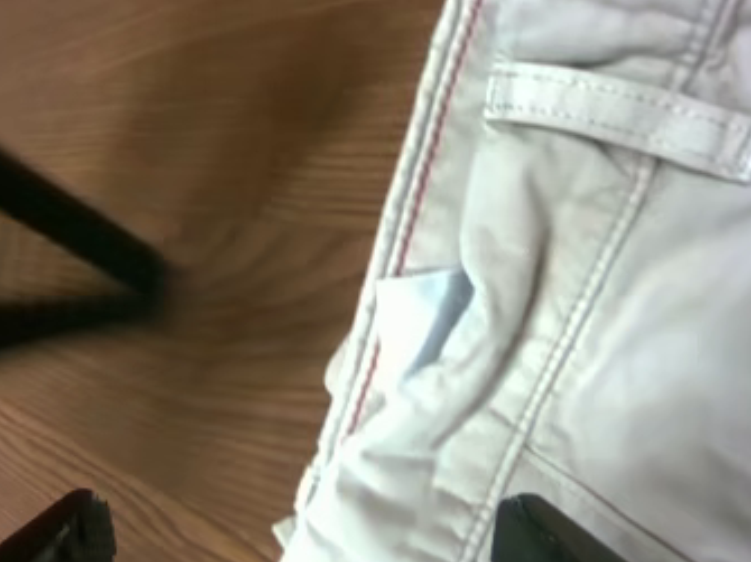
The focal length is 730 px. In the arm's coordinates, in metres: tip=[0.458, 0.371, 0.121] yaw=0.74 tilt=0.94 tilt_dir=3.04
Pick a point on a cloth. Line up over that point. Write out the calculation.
Cloth: at (707, 182)
Spot straight below the gripper: (636, 479)
Gap right in the image ≈ 0.025 m
Gap up in the image ≈ 0.075 m
Image right, in the arm's axes = (cos(yaw), sin(yaw)) = (cos(0.74), sin(0.74)) = (0.738, 0.674)
Image up, in the arm's axes = (-sin(yaw), cos(yaw)) = (-0.674, 0.738)
Move = gap right × image right + gap up × image up = 0.025 × (0.738, 0.674) + 0.075 × (-0.674, 0.738) = (-0.032, 0.072) m
New position = tip + move = (0.458, 0.371) + (-0.032, 0.072) = (0.426, 0.443) m
Distance to move = √((-0.032)² + 0.072²) = 0.079 m
Lined up before the move (within 0.02 m)? 0.079 ≥ 0.02, so no
